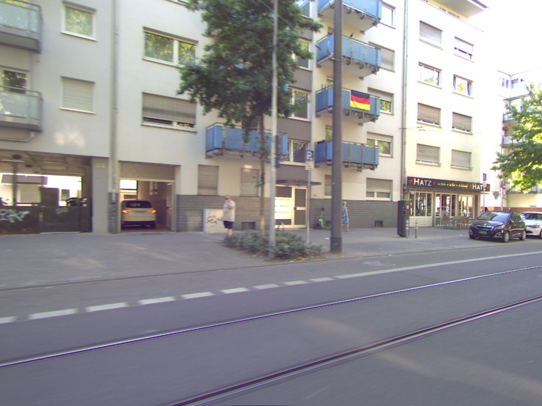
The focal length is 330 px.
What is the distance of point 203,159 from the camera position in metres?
15.6

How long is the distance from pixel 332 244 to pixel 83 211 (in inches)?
388

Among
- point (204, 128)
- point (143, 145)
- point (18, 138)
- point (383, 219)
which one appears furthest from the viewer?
point (383, 219)

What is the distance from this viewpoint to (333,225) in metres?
11.1

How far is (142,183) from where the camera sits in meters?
22.3

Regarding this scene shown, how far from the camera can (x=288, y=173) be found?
1824cm

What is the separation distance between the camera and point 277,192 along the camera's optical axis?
18.1 m

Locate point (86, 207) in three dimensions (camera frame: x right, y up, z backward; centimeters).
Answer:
(-747, -19, -1323)

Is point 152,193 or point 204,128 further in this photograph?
point 152,193

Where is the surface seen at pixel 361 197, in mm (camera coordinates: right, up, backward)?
(5592, 344, -20954)

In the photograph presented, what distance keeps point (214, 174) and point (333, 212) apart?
7.04 metres

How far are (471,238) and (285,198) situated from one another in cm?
933

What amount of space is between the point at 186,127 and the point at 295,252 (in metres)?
8.49

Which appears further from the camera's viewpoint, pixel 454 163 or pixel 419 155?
pixel 454 163

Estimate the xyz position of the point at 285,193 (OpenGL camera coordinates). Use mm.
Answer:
(763, 512, -18303)

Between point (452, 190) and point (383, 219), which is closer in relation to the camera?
point (383, 219)

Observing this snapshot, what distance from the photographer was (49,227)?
41.3ft

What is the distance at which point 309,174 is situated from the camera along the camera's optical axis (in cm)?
1890

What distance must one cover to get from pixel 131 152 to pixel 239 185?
17.4 feet

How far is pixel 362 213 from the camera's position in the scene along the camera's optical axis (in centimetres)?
2118

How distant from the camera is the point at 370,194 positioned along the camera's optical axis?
21719 millimetres

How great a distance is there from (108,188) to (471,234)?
18051mm

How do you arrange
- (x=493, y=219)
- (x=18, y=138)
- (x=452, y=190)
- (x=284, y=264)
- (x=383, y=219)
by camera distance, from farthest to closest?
(x=452, y=190) → (x=383, y=219) → (x=493, y=219) → (x=18, y=138) → (x=284, y=264)
